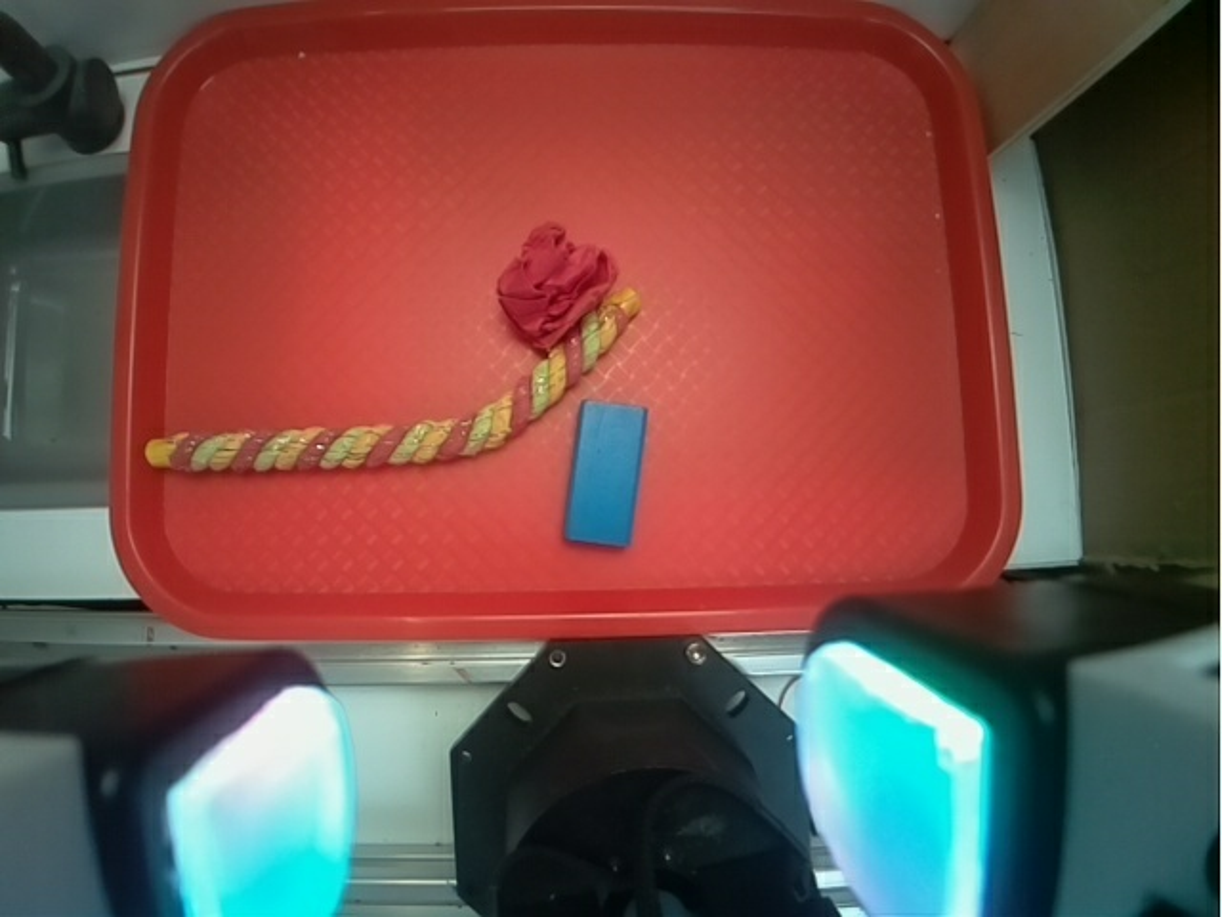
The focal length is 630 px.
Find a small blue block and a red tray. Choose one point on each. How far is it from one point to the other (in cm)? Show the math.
Small blue block: at (606, 476), depth ~ 26.9 cm
Red tray: at (821, 230), depth ~ 28.7 cm
Offset across the image ~ 15.2 cm
Depth offset = 28.7 - 26.9 = 1.8 cm
Distance = sqrt(offset across the image**2 + depth offset**2) = sqrt(15.2**2 + 1.8**2) = 15.3 cm
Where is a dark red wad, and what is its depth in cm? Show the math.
Pixel: (556, 285)
Edges: (510, 322), (587, 245)
Size in the image = sqrt((587 - 510)**2 + (322 - 245)**2) = 109 px
Actual size ~ 4.5 cm
Distance = focal length * actual size / size in the image = 630 * 4.5 / 109 = 26.0 cm
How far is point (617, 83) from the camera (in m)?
0.289
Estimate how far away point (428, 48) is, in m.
0.288
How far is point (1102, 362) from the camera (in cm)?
26.9
